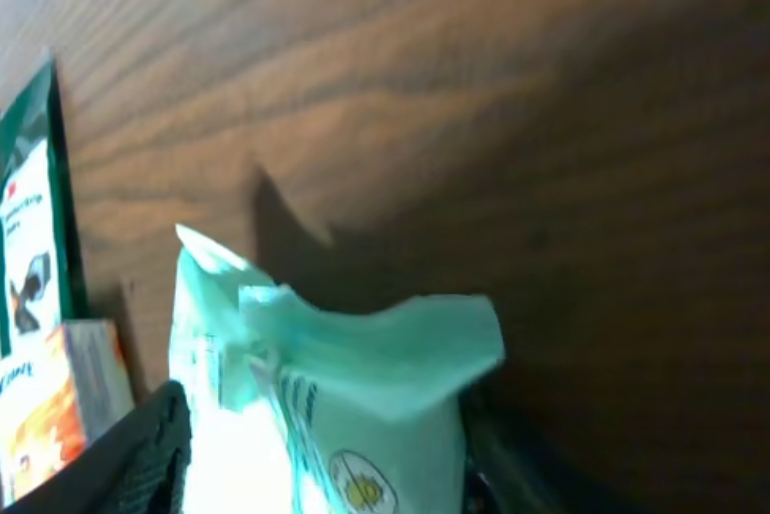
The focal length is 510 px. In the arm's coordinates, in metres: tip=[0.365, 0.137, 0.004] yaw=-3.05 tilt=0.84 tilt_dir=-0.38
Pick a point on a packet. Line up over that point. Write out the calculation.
Packet: at (351, 367)
Where the gripper would land: (313, 424)
Gap right in the image ≈ 0.006 m
Gap up in the image ≈ 0.011 m
Image right, in the arm's axes = (cos(yaw), sin(yaw)) = (cos(-3.05), sin(-3.05)) = (-0.996, -0.091)
Image up, in the arm's axes = (-sin(yaw), cos(yaw)) = (0.091, -0.996)
Move = gap right × image right + gap up × image up = 0.006 × (-0.996, -0.091) + 0.011 × (0.091, -0.996) = (-0.005, -0.012) m
Goal = tip + move = (0.365, 0.137) + (-0.005, -0.012) = (0.360, 0.125) m
Length of the move = √((-0.005)² + (-0.012)²) = 0.013 m
Lined up to begin with (within 0.02 m)? 0.013 < 0.02, so yes
